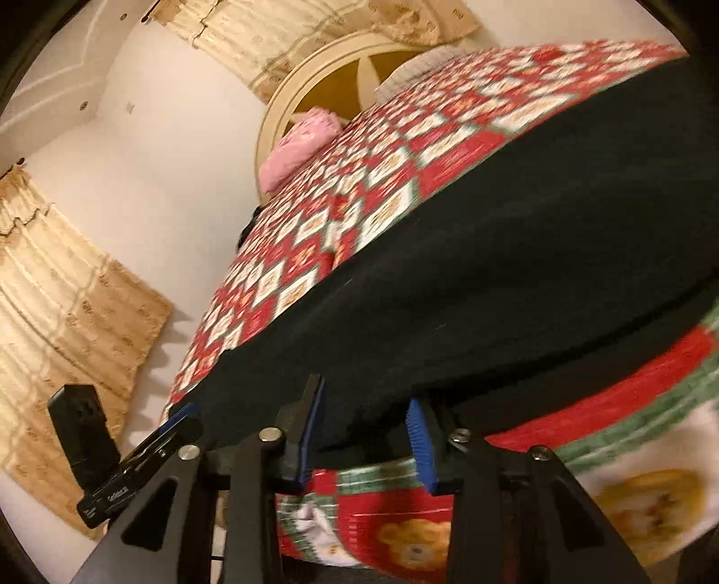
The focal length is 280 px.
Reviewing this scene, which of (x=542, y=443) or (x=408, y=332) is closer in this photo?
(x=542, y=443)

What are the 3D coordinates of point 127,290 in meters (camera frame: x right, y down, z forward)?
(-1.440, -0.119, 1.233)

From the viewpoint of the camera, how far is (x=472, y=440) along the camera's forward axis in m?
0.071

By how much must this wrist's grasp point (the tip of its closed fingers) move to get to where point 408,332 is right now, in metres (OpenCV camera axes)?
(0.022, -0.025, 0.009)

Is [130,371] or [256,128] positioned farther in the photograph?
[256,128]

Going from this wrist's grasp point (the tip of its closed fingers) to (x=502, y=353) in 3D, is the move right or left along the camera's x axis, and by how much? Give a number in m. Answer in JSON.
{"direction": "right", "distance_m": 0.051}

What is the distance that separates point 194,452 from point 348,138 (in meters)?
1.211

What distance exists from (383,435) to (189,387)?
1.863 ft

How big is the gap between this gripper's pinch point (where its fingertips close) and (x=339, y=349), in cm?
4.8

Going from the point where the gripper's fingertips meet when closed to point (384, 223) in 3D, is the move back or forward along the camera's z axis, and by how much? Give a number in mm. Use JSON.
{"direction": "forward", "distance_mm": 128}

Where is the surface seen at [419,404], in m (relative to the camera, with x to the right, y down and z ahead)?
(0.020, 0.034, 0.095)

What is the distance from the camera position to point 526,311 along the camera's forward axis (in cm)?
9.3

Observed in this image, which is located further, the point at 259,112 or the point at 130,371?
the point at 259,112

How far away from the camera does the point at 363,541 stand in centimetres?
10.5

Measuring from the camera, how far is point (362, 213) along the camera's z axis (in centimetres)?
36.1

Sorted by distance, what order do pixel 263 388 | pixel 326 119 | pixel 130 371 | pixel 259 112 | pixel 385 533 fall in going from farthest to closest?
pixel 259 112
pixel 326 119
pixel 130 371
pixel 263 388
pixel 385 533

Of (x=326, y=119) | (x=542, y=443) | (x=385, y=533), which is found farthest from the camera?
(x=326, y=119)

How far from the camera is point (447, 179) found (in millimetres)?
203

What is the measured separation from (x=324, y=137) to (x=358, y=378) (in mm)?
1483

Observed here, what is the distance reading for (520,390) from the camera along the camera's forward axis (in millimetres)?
86

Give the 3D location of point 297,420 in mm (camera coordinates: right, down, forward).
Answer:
(-22, 38, 87)

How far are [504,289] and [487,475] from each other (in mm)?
75

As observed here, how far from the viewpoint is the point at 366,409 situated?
135 millimetres

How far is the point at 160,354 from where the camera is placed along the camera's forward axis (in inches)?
53.49

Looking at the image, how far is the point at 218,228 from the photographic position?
2.138 m

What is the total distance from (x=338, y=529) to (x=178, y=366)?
5.778 feet

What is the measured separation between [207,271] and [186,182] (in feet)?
2.715
